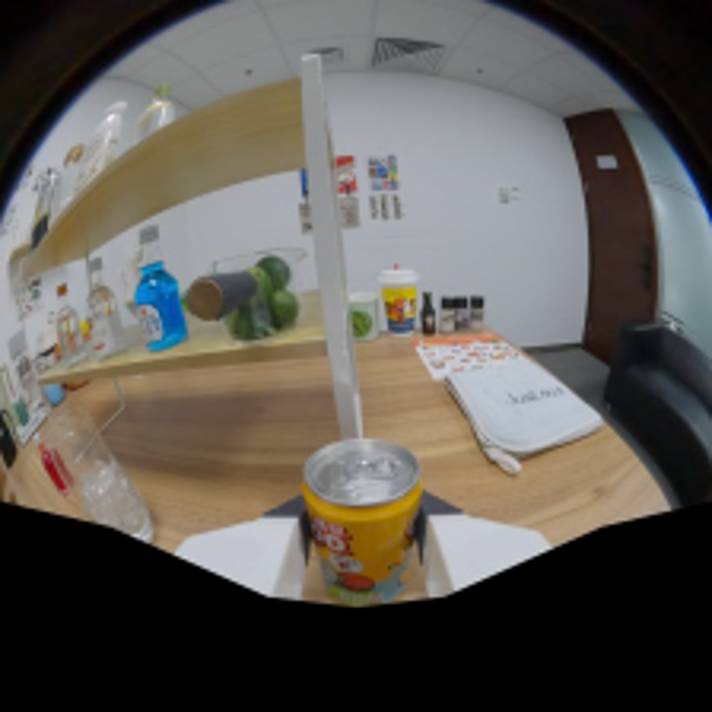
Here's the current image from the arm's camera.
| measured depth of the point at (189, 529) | 0.19 meters |
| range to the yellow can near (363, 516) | 0.08 meters |
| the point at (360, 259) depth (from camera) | 1.86 meters |
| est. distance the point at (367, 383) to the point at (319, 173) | 0.35 meters |
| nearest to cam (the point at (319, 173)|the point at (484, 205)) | the point at (319, 173) |
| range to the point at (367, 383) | 0.44 meters |
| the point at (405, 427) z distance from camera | 0.33 meters |
